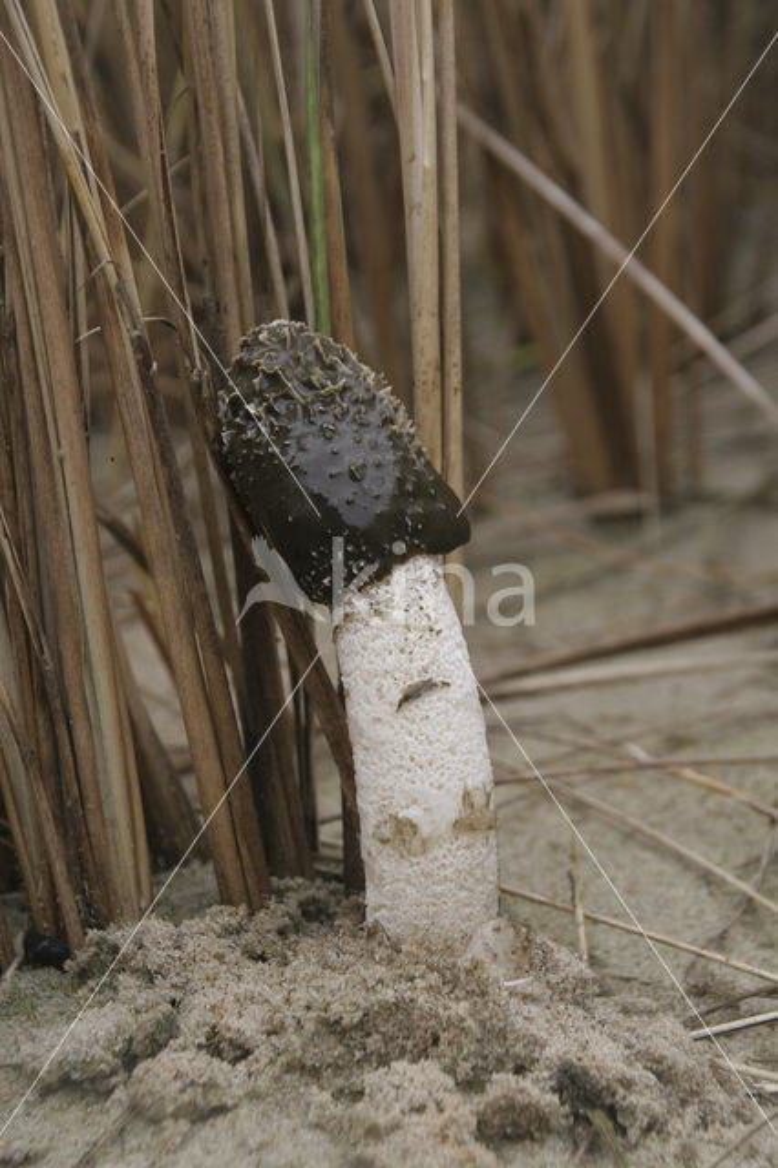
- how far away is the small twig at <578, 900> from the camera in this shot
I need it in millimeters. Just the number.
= 365
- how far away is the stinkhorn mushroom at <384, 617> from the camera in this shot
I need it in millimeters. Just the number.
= 322
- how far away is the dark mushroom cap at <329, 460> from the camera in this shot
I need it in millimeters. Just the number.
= 309
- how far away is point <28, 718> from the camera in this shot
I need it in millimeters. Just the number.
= 329
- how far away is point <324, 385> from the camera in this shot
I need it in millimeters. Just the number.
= 312
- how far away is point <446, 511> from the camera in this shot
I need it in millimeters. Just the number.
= 320
